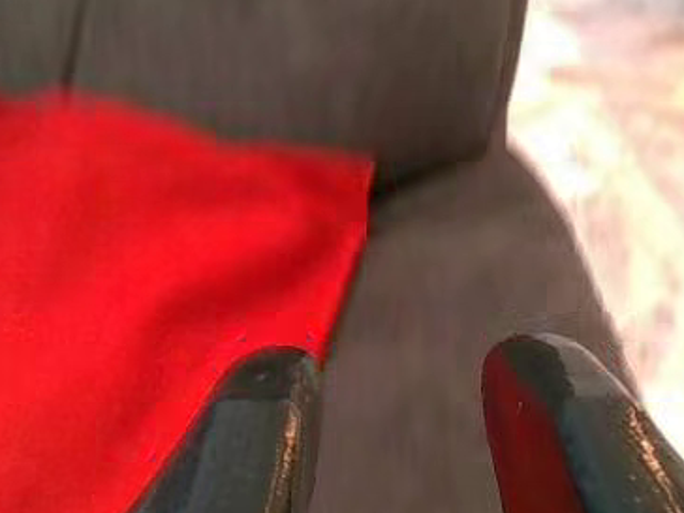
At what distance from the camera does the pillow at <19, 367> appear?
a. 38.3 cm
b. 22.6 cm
a
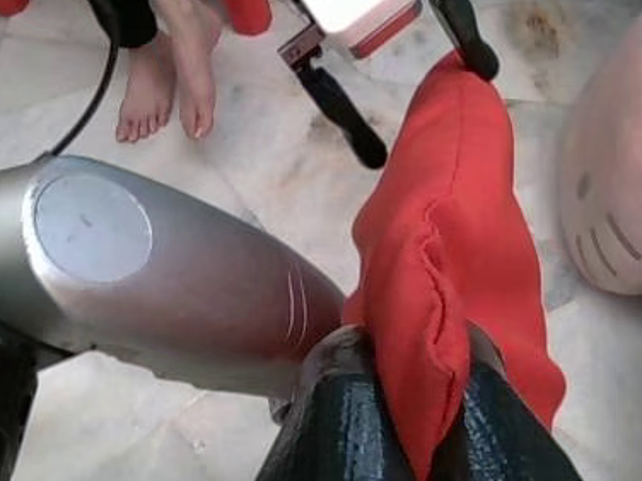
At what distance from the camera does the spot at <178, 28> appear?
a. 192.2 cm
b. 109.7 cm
b
